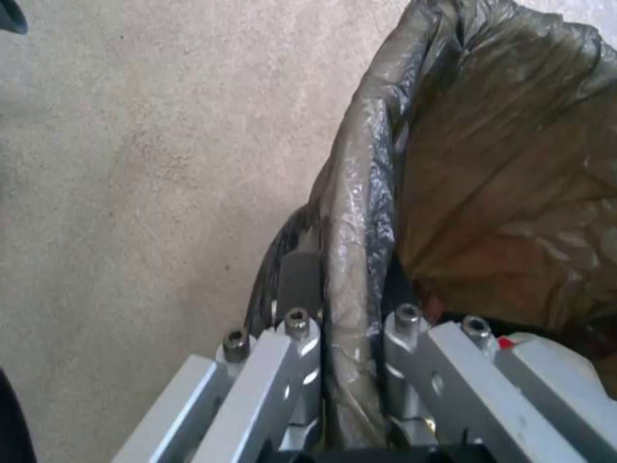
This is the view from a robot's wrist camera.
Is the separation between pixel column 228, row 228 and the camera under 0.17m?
nope
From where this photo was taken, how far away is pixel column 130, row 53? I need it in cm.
around 40.9cm
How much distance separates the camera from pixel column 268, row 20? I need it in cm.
around 46.0cm
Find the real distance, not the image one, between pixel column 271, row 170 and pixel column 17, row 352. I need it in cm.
around 31.8cm
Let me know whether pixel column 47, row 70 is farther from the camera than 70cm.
nope
